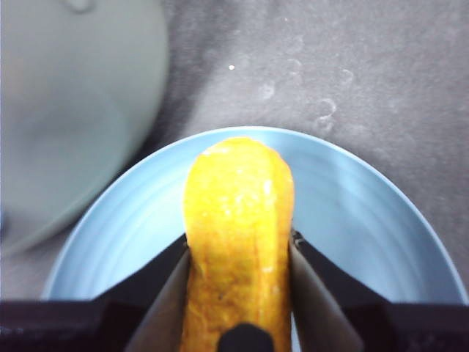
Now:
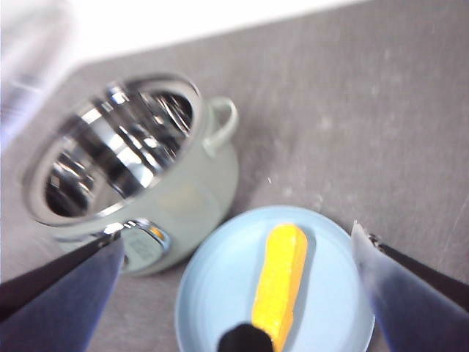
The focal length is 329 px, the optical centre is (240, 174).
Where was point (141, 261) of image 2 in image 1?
out of view
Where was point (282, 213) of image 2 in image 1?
[256, 140]
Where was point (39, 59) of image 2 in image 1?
out of view
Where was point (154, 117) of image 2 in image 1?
out of view
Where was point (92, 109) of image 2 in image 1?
out of view
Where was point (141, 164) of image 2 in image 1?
out of view
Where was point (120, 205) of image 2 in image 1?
out of view
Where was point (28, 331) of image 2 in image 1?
on the gripper
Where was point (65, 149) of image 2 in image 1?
out of view
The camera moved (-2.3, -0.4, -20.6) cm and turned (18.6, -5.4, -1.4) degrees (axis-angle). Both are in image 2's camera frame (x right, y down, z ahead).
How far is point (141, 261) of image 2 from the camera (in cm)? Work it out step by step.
Same point in image 1: out of view, so can't triangulate
Estimated depth ≈ 35.4 cm
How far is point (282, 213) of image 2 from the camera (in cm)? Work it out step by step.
Same point in image 1: (256, 140)
Lens distortion: small
With the camera's turn undone = (256, 140) rotated by (-18.6, 5.4, 1.4) degrees = (288, 249)
Disparity in y = 249 − 213 = 36 px
Pixels from centre = 249 − 174 = 75 px
Depth = (focal length × move down − pixels from centre × move ahead) ÷ disparity = (329 × (-0.4) − 75 × (-20.6)) ÷ 36 = (-131.6 − (-1545)) ÷ 36 = 1413.4 ÷ 36 = 39.3 cm
